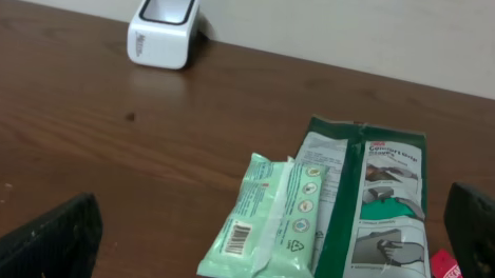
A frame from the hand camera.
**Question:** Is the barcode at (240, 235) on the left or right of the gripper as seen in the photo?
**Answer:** In this image, the barcode at (240, 235) sits on the gripper's left.

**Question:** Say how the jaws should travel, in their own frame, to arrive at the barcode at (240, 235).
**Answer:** The hand-frame displacement from the fingertips to the barcode at (240, 235) is 2.1 cm left, 13.6 cm down and 12.1 cm forward.

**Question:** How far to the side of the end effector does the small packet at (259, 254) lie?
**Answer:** Taken left-right from the claw, the small packet at (259, 254) is located 0.6 cm left.

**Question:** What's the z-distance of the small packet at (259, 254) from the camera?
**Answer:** The range from the camera to the small packet at (259, 254) is 24.6 cm.

